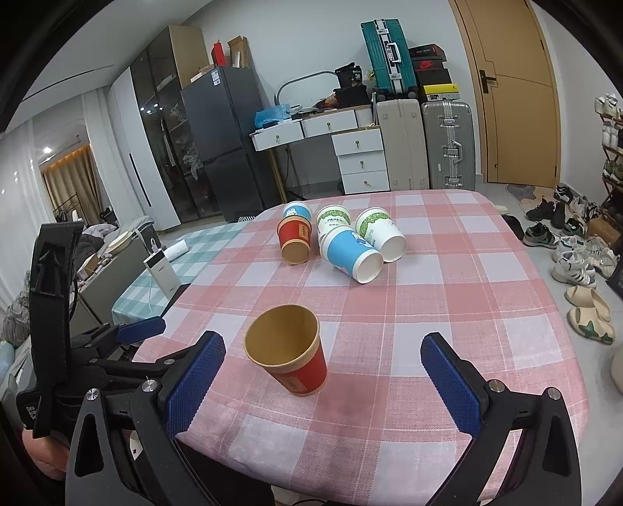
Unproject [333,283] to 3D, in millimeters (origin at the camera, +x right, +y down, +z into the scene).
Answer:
(19, 23, 383)

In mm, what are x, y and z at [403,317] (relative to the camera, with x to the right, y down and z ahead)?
(105, 62, 291)

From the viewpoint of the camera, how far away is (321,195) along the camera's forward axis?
216.7cm

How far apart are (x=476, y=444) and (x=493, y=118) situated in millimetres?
2436

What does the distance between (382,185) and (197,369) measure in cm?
178.1

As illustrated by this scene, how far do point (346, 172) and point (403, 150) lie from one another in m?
0.454

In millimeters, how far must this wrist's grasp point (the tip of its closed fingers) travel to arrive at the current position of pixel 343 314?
196

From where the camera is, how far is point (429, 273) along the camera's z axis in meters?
0.344

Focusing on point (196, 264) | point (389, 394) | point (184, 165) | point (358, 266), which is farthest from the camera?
point (184, 165)

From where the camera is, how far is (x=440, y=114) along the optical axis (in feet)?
3.863

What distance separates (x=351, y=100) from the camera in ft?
4.504

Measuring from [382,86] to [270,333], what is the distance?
1.724 m

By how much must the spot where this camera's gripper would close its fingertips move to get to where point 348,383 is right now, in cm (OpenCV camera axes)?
(2.8, 8.6, 10.7)

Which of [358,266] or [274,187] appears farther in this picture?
[274,187]

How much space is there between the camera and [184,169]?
2103mm

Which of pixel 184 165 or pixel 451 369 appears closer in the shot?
pixel 451 369

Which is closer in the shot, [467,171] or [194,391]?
[194,391]

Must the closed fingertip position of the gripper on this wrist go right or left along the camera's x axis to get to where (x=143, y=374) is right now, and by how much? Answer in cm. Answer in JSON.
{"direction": "left", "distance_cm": 9.6}

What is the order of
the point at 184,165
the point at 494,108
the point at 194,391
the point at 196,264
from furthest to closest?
1. the point at 184,165
2. the point at 494,108
3. the point at 196,264
4. the point at 194,391

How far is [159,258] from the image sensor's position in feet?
1.931

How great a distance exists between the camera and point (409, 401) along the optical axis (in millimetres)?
200

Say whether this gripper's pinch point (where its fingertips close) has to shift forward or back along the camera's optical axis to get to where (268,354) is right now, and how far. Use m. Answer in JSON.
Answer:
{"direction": "forward", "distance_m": 0.100}

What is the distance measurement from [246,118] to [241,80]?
1.336 ft

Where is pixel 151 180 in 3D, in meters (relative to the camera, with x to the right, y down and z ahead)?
(-2.076, -1.078, 2.232)

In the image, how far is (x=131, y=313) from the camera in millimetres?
632

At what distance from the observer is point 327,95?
65.14 inches

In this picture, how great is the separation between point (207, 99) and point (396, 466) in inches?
91.22
